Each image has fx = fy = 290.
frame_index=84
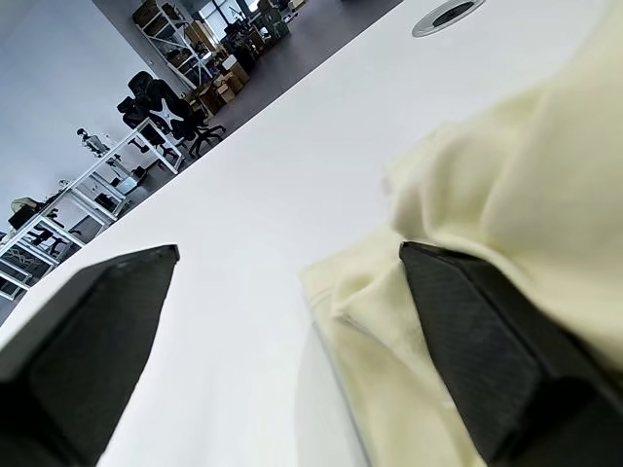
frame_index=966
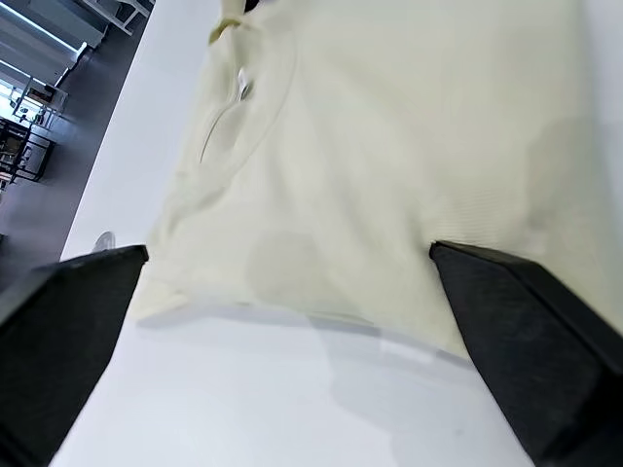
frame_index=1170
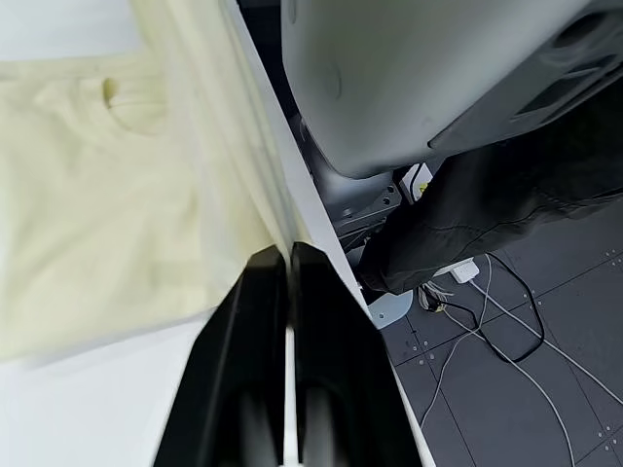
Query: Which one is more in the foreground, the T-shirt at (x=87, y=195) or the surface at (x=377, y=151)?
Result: surface at (x=377, y=151)
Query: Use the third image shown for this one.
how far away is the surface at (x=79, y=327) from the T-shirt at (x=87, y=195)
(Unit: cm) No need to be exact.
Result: 9
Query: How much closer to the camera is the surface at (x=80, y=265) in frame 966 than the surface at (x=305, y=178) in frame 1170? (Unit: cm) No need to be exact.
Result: 18
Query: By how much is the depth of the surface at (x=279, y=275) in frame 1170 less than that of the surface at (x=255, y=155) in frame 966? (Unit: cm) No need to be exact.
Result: 10
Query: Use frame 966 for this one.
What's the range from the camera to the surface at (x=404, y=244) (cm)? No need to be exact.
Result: 9
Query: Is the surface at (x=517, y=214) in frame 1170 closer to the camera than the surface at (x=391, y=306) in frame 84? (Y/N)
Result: N
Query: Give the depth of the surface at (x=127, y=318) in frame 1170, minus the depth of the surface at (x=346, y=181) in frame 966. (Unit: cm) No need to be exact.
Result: 6
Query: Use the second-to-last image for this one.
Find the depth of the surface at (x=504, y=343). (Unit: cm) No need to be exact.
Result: 6
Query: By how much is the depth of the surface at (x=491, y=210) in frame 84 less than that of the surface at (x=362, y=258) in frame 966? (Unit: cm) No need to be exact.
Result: 4
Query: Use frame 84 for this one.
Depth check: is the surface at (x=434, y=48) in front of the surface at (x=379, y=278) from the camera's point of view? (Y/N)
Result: N
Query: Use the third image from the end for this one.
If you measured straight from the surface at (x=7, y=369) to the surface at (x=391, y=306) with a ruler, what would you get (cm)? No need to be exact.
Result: 9
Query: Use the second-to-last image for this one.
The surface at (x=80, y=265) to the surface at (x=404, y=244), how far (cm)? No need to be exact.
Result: 9
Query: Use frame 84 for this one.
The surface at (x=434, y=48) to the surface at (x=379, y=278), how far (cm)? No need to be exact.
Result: 29
